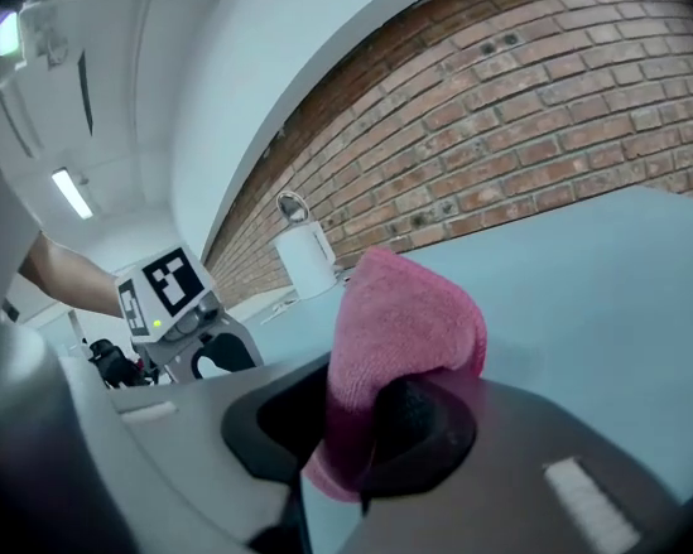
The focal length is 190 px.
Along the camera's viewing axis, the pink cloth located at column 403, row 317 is 0.091 m out.
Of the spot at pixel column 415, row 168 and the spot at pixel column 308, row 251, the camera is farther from the spot at pixel column 308, row 251.
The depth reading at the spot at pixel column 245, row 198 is 1.076 m.
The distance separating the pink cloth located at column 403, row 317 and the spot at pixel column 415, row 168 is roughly 0.518 m.
